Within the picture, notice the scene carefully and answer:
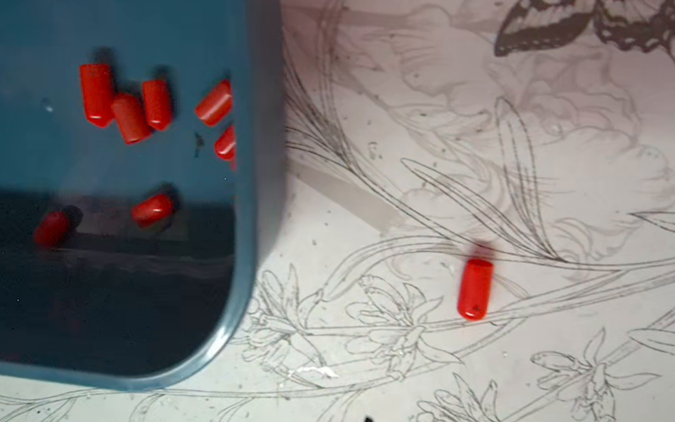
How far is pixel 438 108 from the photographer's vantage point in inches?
6.95

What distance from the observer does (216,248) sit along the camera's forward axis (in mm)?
205

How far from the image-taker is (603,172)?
16.9cm

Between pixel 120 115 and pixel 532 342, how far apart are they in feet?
0.626

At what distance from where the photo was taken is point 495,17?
16.6 cm

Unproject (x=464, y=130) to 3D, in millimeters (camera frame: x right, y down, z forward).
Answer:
(49, -29, 176)

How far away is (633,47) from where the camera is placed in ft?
0.521

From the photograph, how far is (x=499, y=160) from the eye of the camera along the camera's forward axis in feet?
0.577

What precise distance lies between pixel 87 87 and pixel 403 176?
0.441 ft

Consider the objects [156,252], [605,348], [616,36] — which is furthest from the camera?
[156,252]

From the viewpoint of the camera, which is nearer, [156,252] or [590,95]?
[590,95]

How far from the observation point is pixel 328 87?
184mm

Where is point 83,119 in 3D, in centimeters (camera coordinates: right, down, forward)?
(-11.2, -3.8, 20.6)

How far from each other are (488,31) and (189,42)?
0.383ft

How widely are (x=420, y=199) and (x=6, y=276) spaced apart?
0.622 feet

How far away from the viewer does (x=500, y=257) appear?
183 mm

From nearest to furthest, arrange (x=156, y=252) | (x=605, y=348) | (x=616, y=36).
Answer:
(x=616, y=36) < (x=605, y=348) < (x=156, y=252)

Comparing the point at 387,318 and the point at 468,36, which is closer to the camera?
the point at 468,36

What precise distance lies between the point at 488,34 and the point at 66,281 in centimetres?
20.1

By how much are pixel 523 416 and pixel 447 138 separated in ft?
0.377

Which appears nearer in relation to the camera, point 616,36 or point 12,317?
point 616,36

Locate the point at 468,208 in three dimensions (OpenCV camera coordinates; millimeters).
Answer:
(52, -1, 182)

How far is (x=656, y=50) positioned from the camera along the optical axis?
6.20 inches
